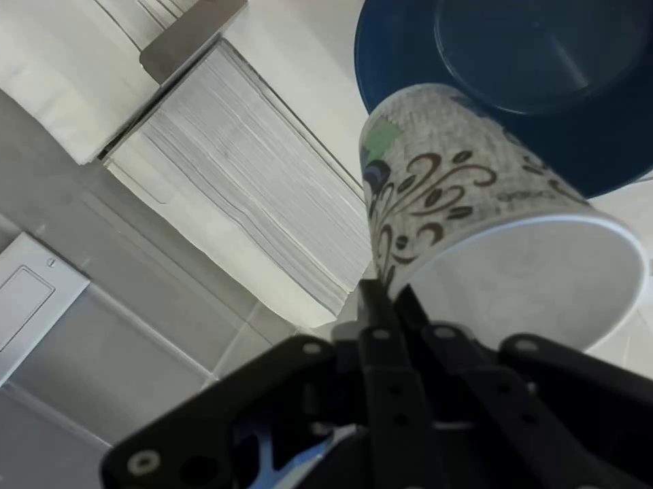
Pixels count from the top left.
At what distance from the camera does the spot at pixel 85,79 appear (cm)? -> 39.3 centimetres
At what distance from the camera does the spot at pixel 211,299 appear (cm)? -> 51.9 centimetres
At what distance from the camera does the light switch near 5,311 appear (cm)? -> 40.7 centimetres
At what distance from the camera does the spot at pixel 251,62 appear (cm)? -> 43.8 centimetres
At what distance from the camera does the spot at pixel 185,255 appear (cm)? -> 51.1 centimetres
